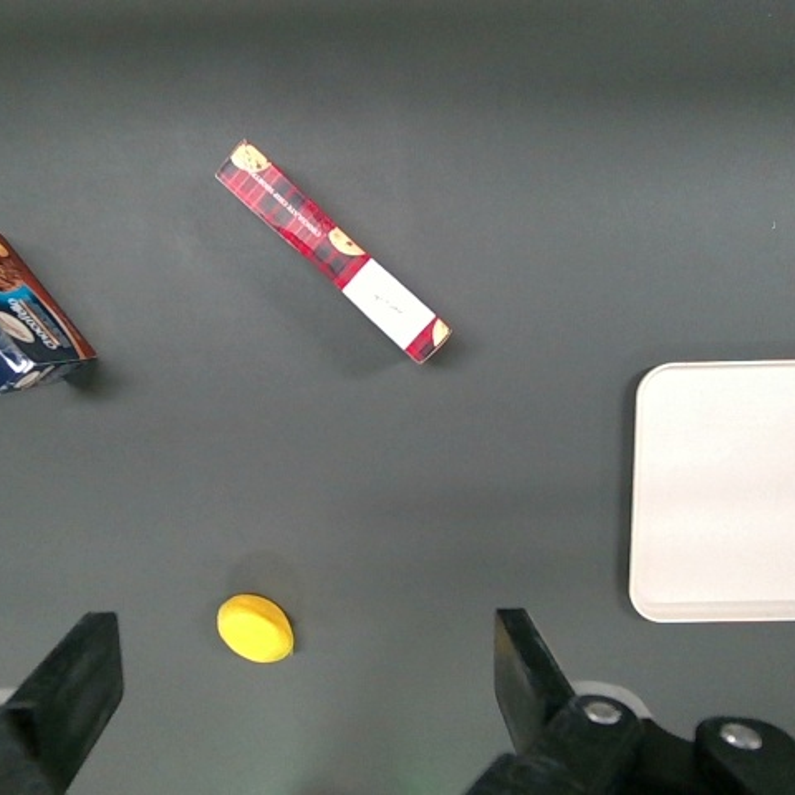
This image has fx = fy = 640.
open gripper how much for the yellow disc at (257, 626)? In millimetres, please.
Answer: about 75 millimetres
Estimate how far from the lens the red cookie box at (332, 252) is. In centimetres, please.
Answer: about 52.6 centimetres
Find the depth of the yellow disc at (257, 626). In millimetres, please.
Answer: about 631 millimetres
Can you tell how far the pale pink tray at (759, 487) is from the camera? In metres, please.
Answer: about 0.628 metres
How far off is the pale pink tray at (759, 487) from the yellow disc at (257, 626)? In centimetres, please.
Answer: about 51.2 centimetres
